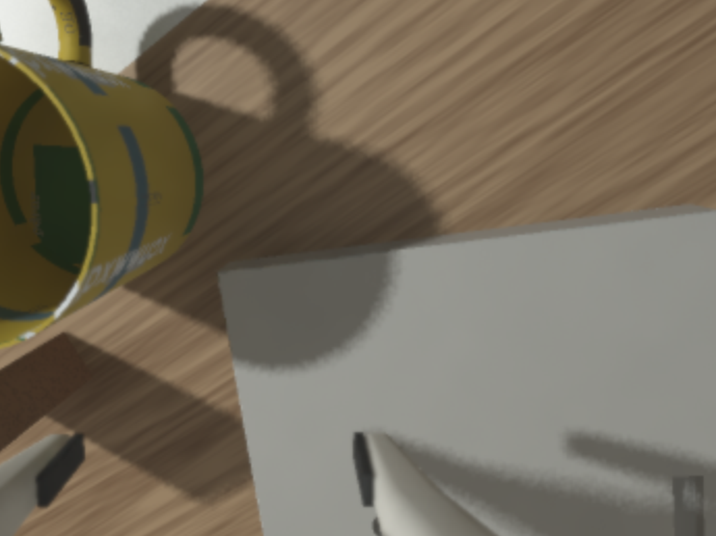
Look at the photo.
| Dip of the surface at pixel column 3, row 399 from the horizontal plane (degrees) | 90 |
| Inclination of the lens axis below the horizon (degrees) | 78 |
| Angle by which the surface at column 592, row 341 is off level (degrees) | 0 |
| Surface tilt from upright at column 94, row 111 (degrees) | 0 |
